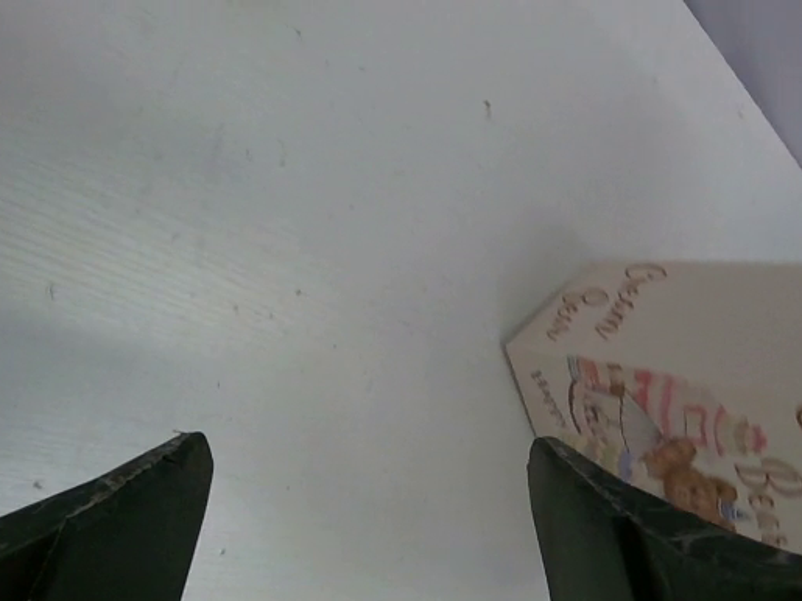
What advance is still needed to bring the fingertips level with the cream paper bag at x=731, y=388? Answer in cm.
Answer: 10.1
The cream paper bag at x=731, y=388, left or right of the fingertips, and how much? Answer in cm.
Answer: right by 16.9
